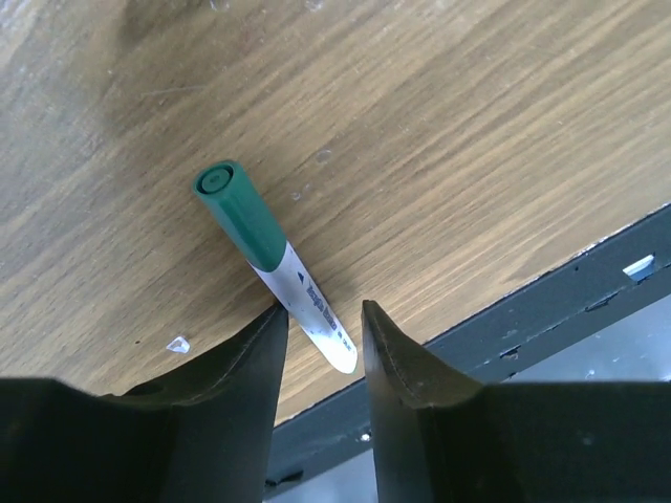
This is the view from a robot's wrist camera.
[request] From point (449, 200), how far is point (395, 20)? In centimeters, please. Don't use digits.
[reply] Six centimetres
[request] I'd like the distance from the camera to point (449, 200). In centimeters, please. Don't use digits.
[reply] Thirteen centimetres
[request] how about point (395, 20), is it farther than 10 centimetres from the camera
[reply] Nope
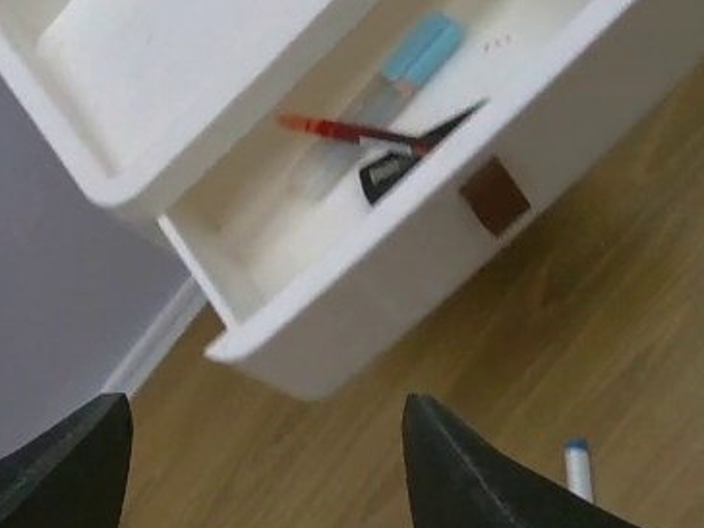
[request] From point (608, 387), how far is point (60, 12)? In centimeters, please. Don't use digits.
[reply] Forty centimetres
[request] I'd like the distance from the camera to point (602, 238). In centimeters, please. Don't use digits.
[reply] Fifty-one centimetres
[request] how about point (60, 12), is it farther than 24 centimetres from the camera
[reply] Yep
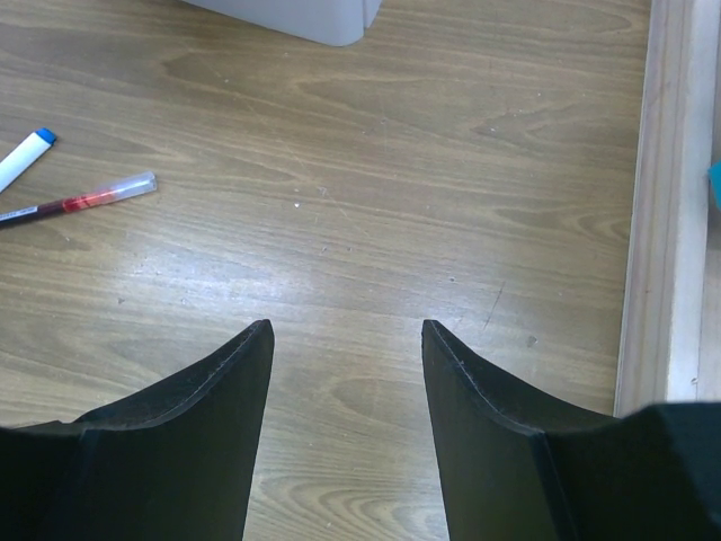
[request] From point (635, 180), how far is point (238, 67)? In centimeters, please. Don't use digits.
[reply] Thirty centimetres
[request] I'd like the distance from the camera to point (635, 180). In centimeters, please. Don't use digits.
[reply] Thirty-one centimetres
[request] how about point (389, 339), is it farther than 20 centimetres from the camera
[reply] Yep
